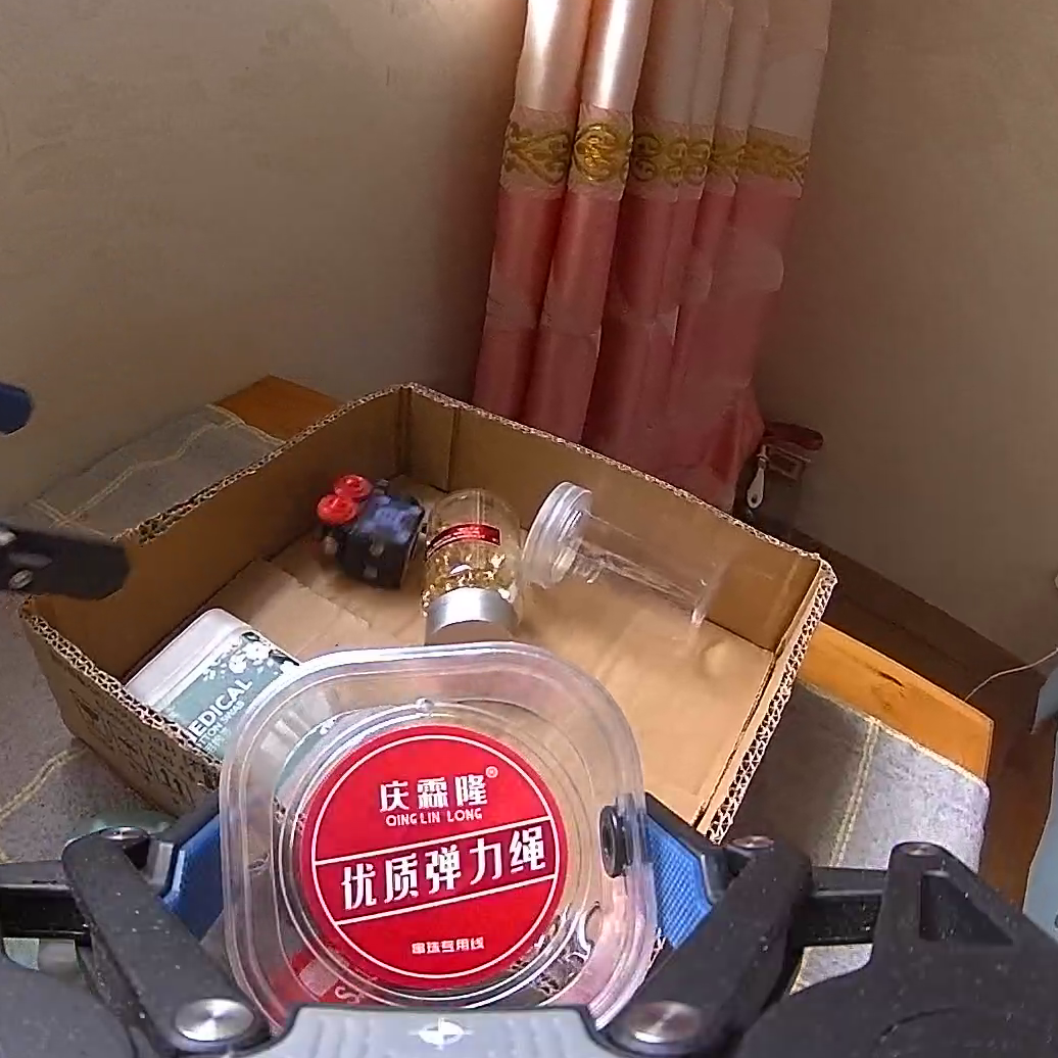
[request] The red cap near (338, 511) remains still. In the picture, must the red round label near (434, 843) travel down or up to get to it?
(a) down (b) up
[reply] (b) up
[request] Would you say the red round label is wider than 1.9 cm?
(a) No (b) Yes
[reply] (b) Yes
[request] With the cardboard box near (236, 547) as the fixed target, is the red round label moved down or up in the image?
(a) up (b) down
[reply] (a) up
